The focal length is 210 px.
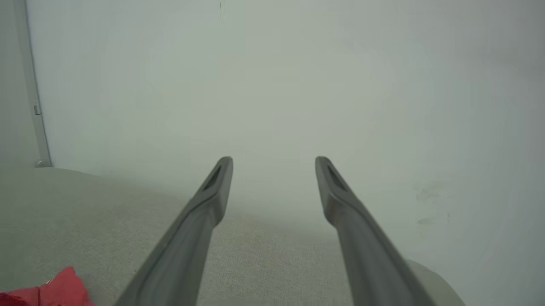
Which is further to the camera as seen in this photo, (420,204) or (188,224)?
(420,204)

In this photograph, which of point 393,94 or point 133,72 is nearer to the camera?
point 393,94

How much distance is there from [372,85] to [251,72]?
31.6cm

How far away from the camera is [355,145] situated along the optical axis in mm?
558

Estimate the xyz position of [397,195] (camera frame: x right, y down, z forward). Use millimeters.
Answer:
(348, 124, 567)

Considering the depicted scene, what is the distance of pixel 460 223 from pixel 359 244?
0.705m

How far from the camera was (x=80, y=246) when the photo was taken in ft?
1.076

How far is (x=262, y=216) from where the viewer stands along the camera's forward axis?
67.5 cm

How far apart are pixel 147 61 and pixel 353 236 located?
76.5 centimetres

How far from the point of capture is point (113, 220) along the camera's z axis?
400 millimetres

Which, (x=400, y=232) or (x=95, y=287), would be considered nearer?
(x=95, y=287)

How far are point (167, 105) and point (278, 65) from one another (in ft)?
1.225

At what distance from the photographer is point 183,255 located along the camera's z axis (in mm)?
61

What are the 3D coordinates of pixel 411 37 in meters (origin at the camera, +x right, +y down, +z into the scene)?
(0.325, -0.262, 0.469)

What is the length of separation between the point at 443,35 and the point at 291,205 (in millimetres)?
574

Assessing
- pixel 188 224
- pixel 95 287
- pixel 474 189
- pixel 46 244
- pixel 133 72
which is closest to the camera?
pixel 188 224

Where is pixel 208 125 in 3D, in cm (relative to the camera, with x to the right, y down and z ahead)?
(-19.2, -7.8, 64.2)

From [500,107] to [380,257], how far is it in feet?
2.162

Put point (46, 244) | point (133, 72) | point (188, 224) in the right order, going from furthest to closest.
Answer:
point (133, 72)
point (46, 244)
point (188, 224)

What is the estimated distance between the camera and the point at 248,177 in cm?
65.4

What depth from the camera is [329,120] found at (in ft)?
1.829

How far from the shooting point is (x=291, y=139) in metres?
0.593

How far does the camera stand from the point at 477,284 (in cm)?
57.3
